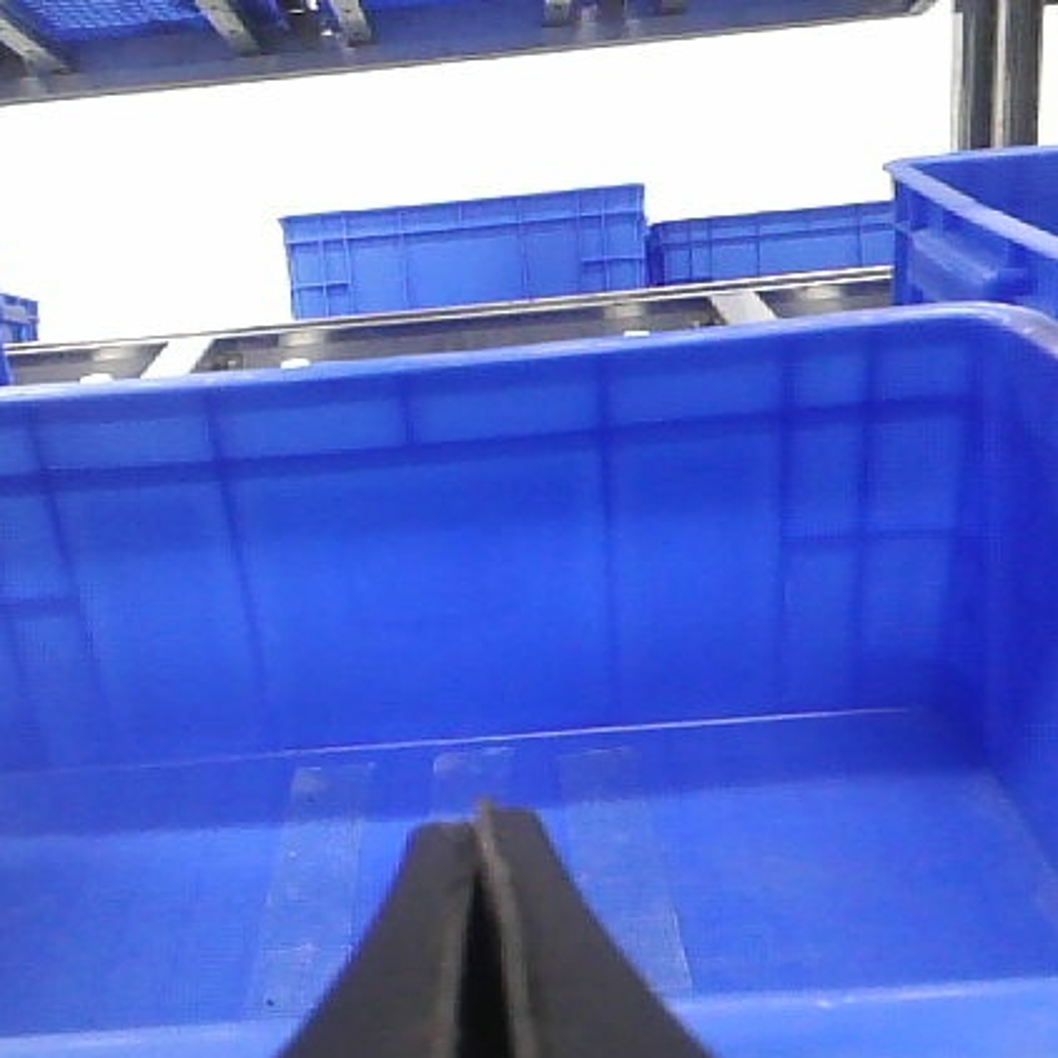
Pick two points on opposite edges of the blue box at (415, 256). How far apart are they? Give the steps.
Physical size ≈ 42.7 cm
Endpoints: (288, 269), (645, 235)
Size in pixels = √((645 − 288)² + (269 − 235)²) = 359 px
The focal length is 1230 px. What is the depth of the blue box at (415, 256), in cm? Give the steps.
Distance from the camera = focal length × physical size ÷ size in pixels = 1230 × 42.7 ÷ 359 = 146.3 cm
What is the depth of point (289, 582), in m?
0.47
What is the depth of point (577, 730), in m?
0.50
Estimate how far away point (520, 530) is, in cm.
45.8
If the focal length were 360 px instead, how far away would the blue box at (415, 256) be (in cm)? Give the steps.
Distance from the camera = focal length × physical size ÷ size in pixels = 360 × 42.7 ÷ 359 = 42.8 cm
